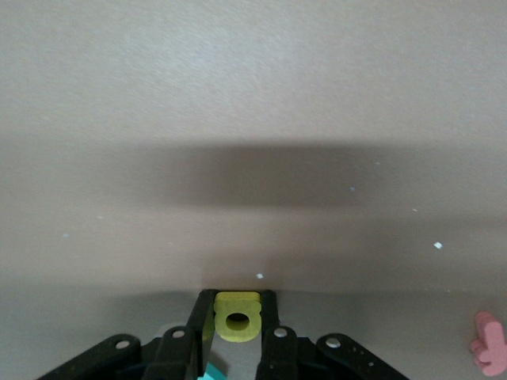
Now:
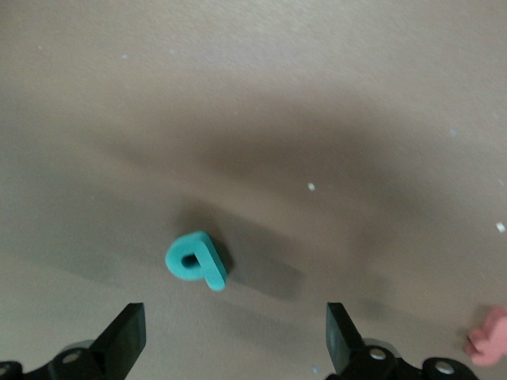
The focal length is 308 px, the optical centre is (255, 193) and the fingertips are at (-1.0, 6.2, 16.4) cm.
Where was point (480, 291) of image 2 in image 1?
[455, 306]
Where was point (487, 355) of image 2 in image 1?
[494, 363]
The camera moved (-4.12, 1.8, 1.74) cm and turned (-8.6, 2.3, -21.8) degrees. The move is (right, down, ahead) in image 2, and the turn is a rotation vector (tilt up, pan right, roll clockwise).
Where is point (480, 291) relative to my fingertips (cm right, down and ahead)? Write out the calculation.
In image 1: (455, 306)
Lens distortion: small
With the camera's turn undone = (455, 306) rotated by (8.6, -2.3, 21.8) degrees = (384, 313)
Disparity in x = 384 - 480 = -96 px
Pixels from centre = 384 - 255 = 129 px
Depth = (focal length * move right - pixels from centre * move ahead) / disparity = (308 * (-4.12) - 129 * 1.74) / (-96) = (-1268.96 - 224.46) / (-96) = -1493.42 / (-96) = 15.6 cm
Right of the camera = (x - centre x) * depth / focal length = (480 - 255) * 15.6 / 308 = 11.4 cm
Down from the camera = (y - centre y) * depth / focal length = (291 - 193) * 15.6 / 308 = 5.0 cm
From the fingertips = (right, down, depth) - fingertips = (11.4, 5.0, 15.6) - (-1.0, 6.2, 16.4) = (12.4, -1.2, -0.8) cm
Between the fingers? no
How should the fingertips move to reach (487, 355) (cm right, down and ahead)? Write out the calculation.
In image 1: (494, 363)
Lens distortion: small
With the camera's turn undone = (494, 363) rotated by (8.6, -2.3, 21.8) degrees = (394, 369)
Disparity in x = 394 - 487 = -93 px
Pixels from centre = 394 - 255 = 139 px
Depth = (focal length * move right - pixels from centre * move ahead) / disparity = (308 * (-4.12) - 139 * 1.74) / (-93) = (-1268.96 - 241.86) / (-93) = -1510.82 / (-93) = 16.2 cm
Right of the camera = (x - centre x) * depth / focal length = (487 - 255) * 16.2 / 308 = 12.2 cm
Down from the camera = (y - centre y) * depth / focal length = (355 - 193) * 16.2 / 308 = 8.5 cm
From the fingertips = (right, down, depth) - fingertips = (12.2, 8.5, 16.2) - (-1.0, 6.2, 16.4) = (13.2, 2.3, -0.2) cm
Between the fingers? no
